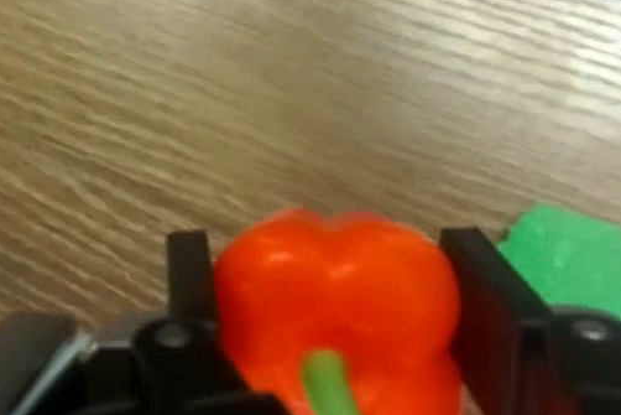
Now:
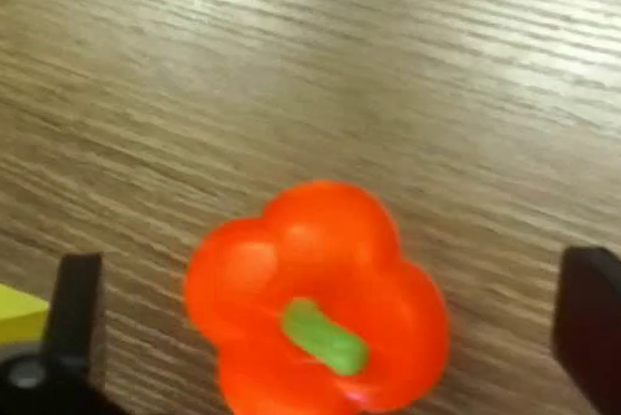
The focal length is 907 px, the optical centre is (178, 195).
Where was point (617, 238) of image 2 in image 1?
[331, 156]
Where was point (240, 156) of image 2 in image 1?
[10, 68]
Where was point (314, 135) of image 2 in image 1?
[77, 51]
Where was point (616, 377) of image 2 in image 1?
on the gripper
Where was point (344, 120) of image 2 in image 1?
[105, 38]
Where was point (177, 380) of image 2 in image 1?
out of view
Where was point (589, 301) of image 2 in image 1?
on the gripper
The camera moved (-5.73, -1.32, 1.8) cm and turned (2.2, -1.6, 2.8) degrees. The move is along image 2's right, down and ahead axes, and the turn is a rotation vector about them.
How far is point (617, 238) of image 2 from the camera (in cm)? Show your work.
Match in image 1: (331, 156)
Lens distortion: small
With the camera's turn undone = (331, 156) rotated by (-2.2, 1.6, -2.8) degrees = (356, 183)
Shift in x = 356 - 617 = -261 px
Pixels from centre = 356 - 178 = 178 px
Depth = (focal length * move right - pixels from centre * move ahead) / shift = (907 * (-5.73) - 178 * 1.8) / (-261) = (-5197.11 - 320.4) / (-261) = -5517.51 / (-261) = 21.1 cm
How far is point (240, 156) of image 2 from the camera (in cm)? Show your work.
Match in image 1: (10, 68)
Lens distortion: small
With the camera's turn undone = (10, 68) rotated by (-2.2, 1.6, -2.8) degrees = (32, 111)
Shift in x = 32 - 240 = -208 px
Pixels from centre = 32 - 178 = -146 px
Depth = (focal length * move right - pixels from centre * move ahead) / shift = (907 * (-5.73) - (-146) * 1.8) / (-208) = (-5197.11 - (-262.8)) / (-208) = -4934.31 / (-208) = 23.7 cm
